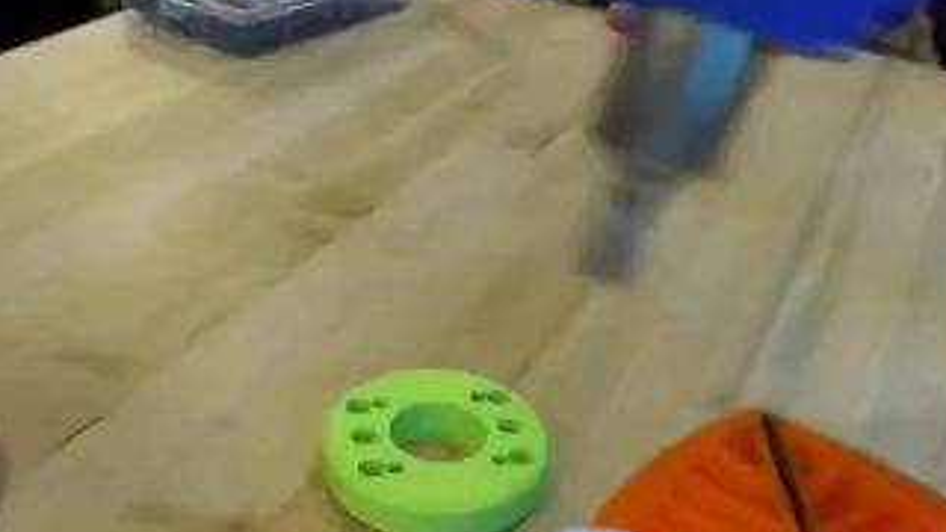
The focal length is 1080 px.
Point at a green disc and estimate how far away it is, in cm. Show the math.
Location: (436, 447)
Edges: (323, 456), (545, 456)
Size in the image = 545 − 323 = 222 px
Physical size ≈ 8.4 cm
Depth = focal length × physical size / size in the image = 1080 × 8.4 / 222 = 40.9 cm
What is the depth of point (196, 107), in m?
0.684
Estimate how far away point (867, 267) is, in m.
0.608
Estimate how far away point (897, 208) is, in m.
0.679
